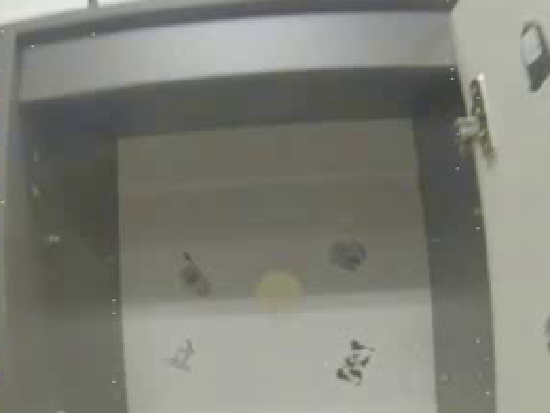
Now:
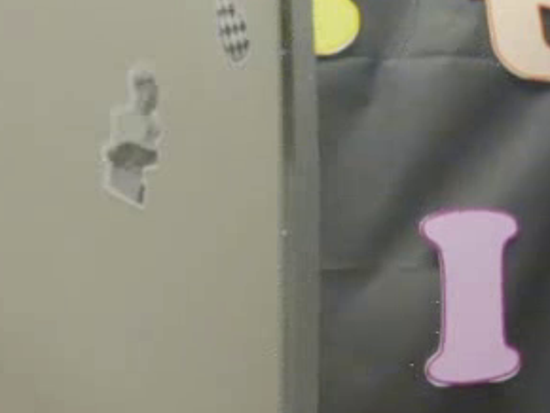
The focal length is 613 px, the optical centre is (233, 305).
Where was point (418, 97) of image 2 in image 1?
hidden
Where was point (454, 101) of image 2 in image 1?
out of view
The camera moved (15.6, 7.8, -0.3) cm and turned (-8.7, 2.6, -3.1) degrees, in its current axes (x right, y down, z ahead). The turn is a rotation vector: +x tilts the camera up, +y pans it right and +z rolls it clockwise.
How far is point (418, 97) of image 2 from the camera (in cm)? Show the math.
In image 1: hidden, so can't triangulate
Depth by eye ~ 89.1 cm
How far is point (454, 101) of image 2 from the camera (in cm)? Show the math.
In image 1: out of view, so can't triangulate
Depth by eye ~ 88.4 cm
